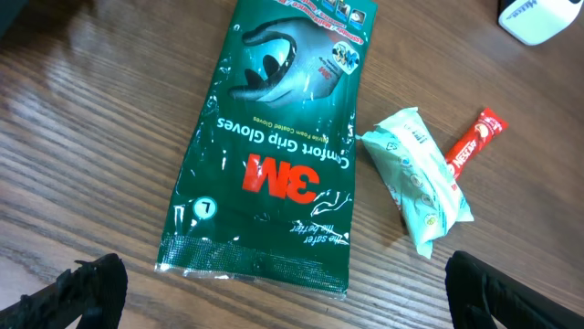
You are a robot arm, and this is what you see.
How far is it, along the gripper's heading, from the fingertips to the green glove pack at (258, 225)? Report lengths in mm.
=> Close to 102mm.
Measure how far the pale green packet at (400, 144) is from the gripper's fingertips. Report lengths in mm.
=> Looks like 192mm.
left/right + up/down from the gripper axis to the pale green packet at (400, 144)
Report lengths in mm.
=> Move the gripper 93mm to the right and 24mm down.
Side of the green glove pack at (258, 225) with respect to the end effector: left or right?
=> Should be left.
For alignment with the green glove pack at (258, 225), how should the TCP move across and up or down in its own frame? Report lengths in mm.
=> The in-plane displacement from the gripper axis to the green glove pack at (258, 225) amounts to 24mm to the left and 61mm down.
